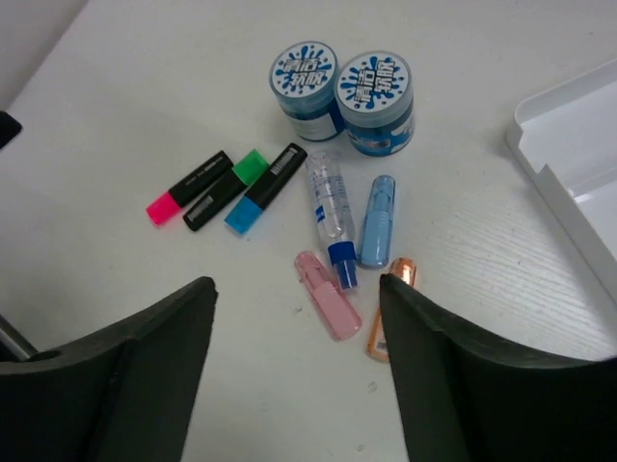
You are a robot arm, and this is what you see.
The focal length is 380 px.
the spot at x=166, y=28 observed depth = 20 in
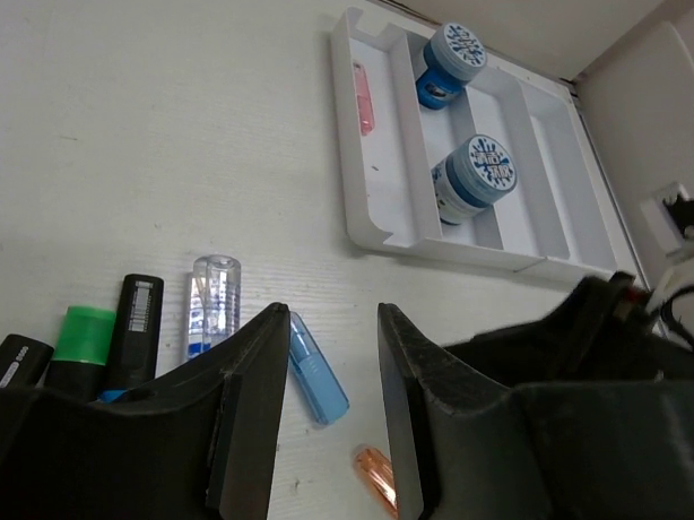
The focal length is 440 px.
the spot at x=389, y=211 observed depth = 17 in
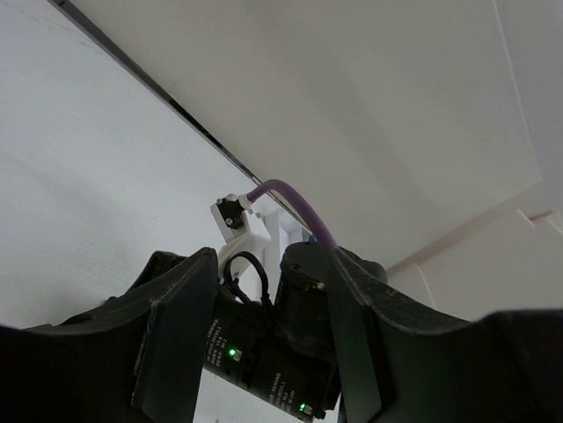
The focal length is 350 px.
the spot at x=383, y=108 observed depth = 28 in
